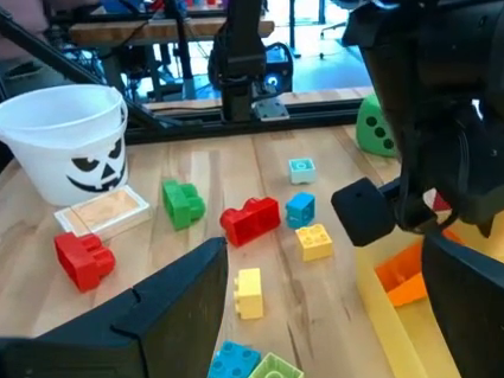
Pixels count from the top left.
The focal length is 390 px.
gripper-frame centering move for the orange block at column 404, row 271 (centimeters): 9 to the right, 14 down
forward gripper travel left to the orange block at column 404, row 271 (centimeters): 21
